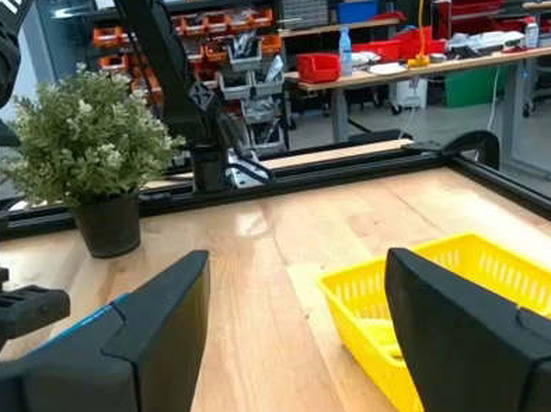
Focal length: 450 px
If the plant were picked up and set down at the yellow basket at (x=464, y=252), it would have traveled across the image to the right.
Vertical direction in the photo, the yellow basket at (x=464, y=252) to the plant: up.
